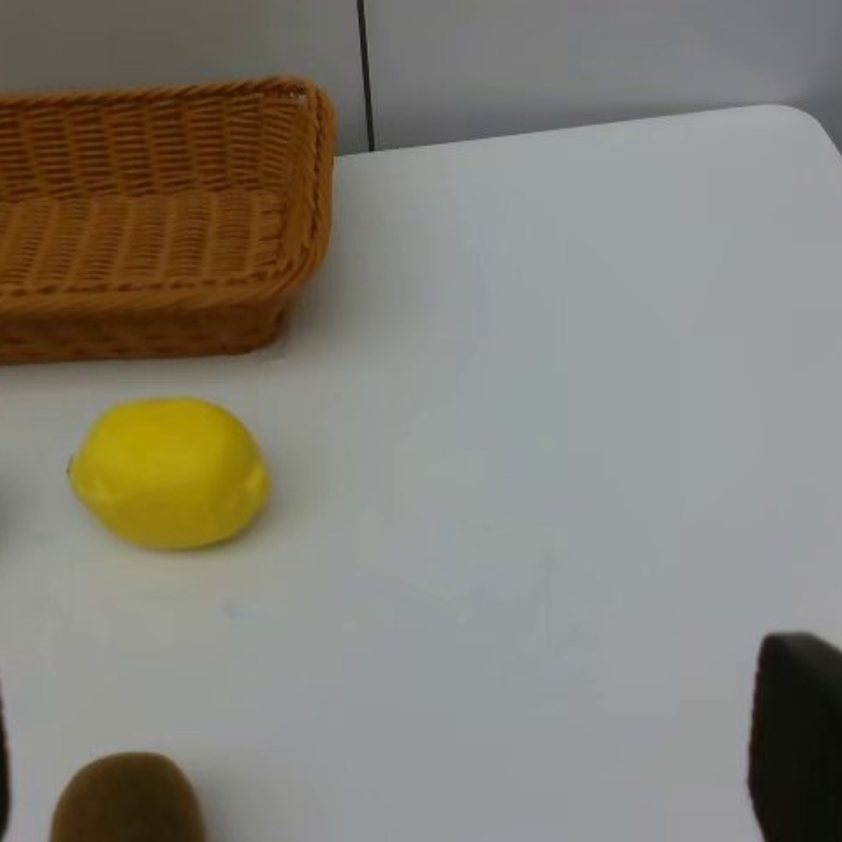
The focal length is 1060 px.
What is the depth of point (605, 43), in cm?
64.2
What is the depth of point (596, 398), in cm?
51.2
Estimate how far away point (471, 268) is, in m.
0.584
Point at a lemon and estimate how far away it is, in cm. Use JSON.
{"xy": [169, 470], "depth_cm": 43.6}
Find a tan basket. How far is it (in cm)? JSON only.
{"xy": [115, 224], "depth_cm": 63.4}
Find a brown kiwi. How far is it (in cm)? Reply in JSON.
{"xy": [129, 798], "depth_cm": 34.6}
